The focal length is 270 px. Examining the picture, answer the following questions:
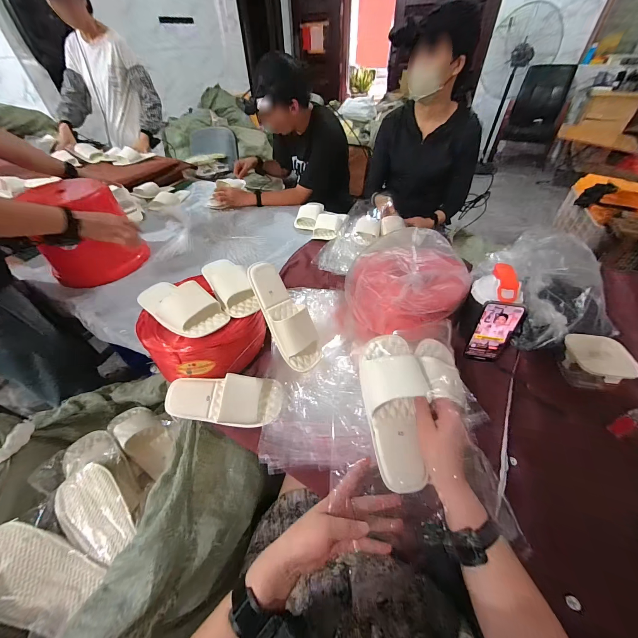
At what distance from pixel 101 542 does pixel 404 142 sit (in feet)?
5.078

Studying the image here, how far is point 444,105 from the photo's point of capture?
3.330 feet

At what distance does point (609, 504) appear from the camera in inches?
18.99

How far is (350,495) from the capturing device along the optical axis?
0.376 m

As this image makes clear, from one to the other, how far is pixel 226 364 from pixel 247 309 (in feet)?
0.424

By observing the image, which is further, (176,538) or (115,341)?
(115,341)

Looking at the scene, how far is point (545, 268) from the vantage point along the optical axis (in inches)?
25.60

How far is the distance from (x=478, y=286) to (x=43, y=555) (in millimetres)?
1003

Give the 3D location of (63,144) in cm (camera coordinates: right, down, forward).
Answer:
(-151.6, -103.8, 162.0)

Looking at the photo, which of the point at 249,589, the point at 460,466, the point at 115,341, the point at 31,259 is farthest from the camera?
the point at 31,259

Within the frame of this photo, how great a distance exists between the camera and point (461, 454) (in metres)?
0.387

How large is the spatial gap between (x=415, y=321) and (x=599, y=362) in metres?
0.388

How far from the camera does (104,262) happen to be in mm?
923

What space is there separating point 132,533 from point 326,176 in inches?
66.57

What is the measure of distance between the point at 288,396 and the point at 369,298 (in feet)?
0.927

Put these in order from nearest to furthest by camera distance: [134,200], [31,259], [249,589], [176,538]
[249,589], [176,538], [31,259], [134,200]

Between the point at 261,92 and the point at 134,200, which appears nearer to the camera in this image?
the point at 261,92

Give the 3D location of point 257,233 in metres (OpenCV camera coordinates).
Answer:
(-0.269, -0.376, 1.197)

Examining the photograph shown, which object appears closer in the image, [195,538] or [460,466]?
[460,466]

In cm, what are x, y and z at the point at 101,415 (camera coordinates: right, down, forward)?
(-60.9, 27.2, 76.5)

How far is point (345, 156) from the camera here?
160.6cm

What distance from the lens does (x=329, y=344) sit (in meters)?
0.667

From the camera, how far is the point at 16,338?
76.3 cm
